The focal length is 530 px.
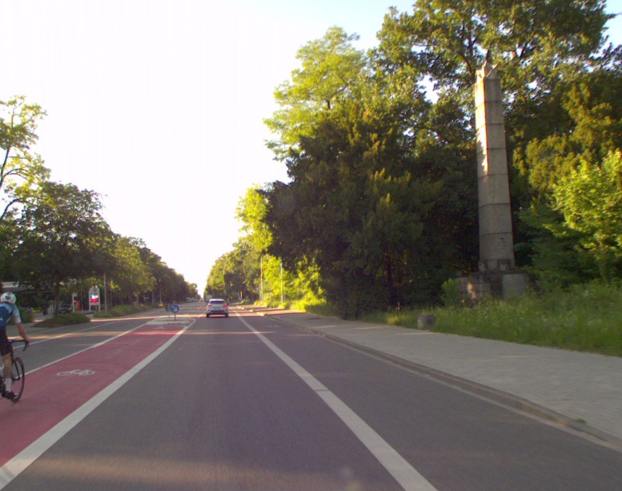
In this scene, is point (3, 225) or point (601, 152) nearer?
point (601, 152)

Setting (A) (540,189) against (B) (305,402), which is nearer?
(B) (305,402)

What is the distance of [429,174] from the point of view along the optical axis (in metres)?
29.1

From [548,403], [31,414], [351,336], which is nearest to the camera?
[31,414]

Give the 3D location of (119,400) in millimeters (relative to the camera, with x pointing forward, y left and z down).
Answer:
(7408, 2854, 2284)

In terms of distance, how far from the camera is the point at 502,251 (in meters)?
26.5

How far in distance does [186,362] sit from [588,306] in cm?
1101

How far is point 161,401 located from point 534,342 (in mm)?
10070

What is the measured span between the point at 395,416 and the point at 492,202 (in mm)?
21618

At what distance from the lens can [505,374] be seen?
9.42 meters

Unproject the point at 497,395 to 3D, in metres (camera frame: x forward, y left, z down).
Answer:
(8.06, -2.63, 2.17)

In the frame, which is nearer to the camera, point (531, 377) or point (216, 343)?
point (531, 377)

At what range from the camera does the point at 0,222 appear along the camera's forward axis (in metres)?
44.6

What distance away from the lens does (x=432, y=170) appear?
3096 cm

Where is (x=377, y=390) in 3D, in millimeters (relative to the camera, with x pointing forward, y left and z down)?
(8544, -1007, 2279)

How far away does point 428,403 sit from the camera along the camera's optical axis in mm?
7500

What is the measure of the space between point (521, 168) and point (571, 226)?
14.3 feet

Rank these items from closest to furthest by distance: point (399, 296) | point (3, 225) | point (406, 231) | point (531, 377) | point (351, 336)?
point (531, 377), point (351, 336), point (406, 231), point (399, 296), point (3, 225)

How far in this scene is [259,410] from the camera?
6916mm

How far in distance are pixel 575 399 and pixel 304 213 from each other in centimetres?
1806

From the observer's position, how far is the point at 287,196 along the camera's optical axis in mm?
27302

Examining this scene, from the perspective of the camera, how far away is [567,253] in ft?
77.6

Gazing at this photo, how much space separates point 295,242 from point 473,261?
11.4 m
